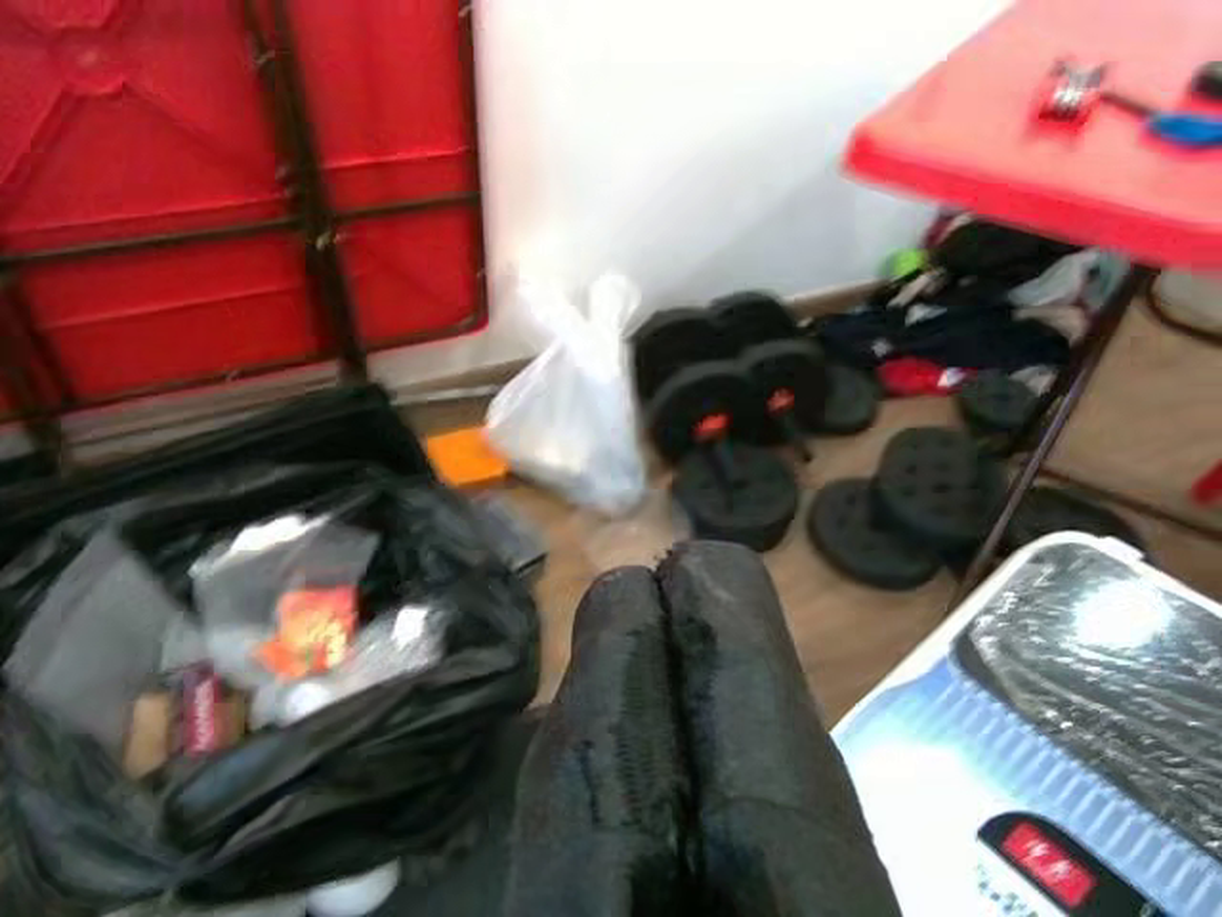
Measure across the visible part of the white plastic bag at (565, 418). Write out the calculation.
True size ≈ 31.2 cm
Edge pixels: (562, 292), (567, 498)
Size in pixels = √((567 - 562)² + (498 - 292)²) = 206 px
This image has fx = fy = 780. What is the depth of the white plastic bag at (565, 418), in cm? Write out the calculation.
Distance from the camera = focal length × true size / size in pixels = 780 × 31.2 / 206 = 118.1 cm
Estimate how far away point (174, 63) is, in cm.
83.4
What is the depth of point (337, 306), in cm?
102.8
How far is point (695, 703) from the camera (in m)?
0.070
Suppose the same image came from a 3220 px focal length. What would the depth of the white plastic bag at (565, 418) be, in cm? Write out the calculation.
Distance from the camera = focal length × true size / size in pixels = 3220 × 31.2 / 206 = 487.7 cm
